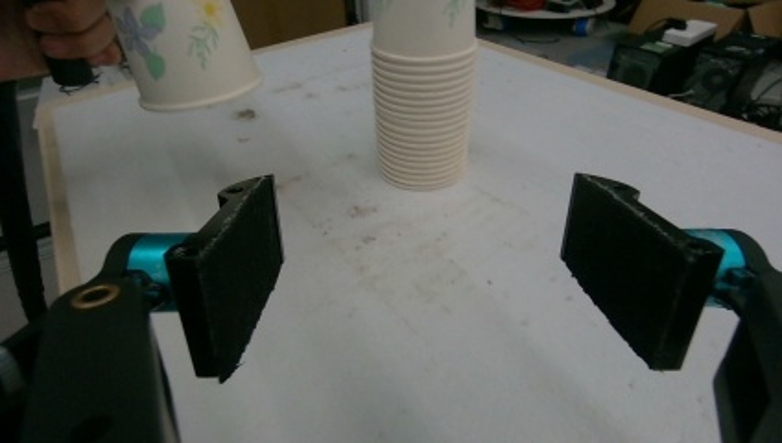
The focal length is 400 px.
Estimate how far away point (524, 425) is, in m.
0.176
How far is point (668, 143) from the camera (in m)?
0.347
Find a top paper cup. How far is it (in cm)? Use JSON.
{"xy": [425, 28], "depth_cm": 23.8}
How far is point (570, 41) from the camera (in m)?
2.525
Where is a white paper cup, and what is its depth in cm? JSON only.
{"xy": [183, 41], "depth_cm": 20.2}
